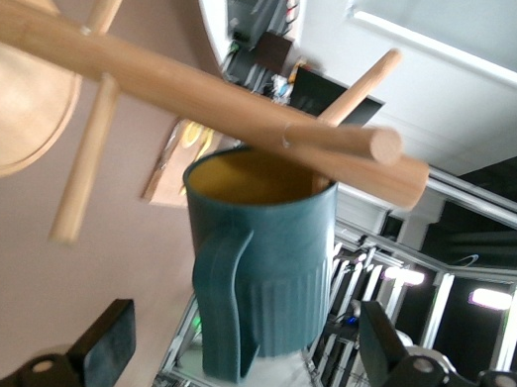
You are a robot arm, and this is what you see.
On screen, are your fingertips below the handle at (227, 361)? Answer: No.
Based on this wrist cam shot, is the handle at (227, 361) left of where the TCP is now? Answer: Yes.
